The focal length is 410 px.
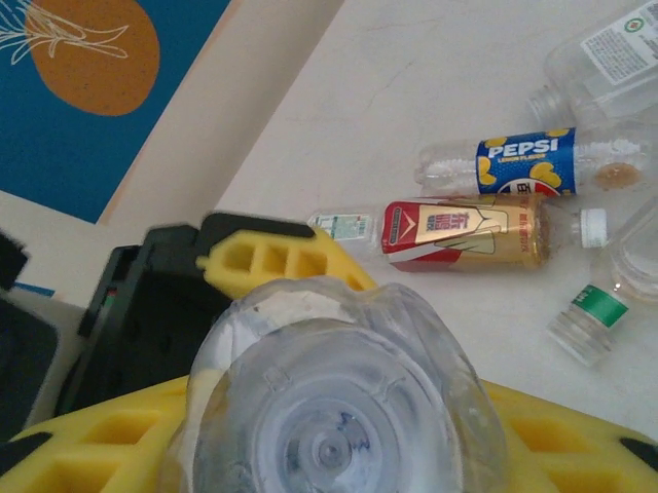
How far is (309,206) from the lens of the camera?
1.807ft

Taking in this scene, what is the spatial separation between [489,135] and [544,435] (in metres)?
0.41

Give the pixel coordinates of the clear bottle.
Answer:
(329, 390)

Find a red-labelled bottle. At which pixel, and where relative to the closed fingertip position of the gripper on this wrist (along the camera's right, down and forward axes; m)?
(463, 231), offset (0.114, -0.046, 0.248)

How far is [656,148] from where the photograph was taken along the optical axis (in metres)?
0.31

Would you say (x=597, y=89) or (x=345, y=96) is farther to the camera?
(x=345, y=96)

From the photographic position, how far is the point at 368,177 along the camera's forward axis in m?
0.51

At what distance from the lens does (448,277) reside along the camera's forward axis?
40.2 centimetres

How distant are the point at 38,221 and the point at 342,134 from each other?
1.461 feet

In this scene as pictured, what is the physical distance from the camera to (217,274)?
0.13 meters

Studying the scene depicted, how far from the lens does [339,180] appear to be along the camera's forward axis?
21.06 inches

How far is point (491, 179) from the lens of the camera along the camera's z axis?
1.171 feet

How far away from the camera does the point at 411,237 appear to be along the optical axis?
0.37 m

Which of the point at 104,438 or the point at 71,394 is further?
the point at 71,394

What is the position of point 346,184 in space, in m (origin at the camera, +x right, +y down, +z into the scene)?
(0.026, -0.081, 0.526)

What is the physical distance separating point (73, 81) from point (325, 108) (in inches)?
13.30

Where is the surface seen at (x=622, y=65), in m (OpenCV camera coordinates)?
(0.239, -0.147, 0.324)

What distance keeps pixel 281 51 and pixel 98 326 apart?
2.190 ft

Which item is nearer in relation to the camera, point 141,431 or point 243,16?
point 141,431

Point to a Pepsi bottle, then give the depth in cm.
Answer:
(524, 165), 33.8 cm
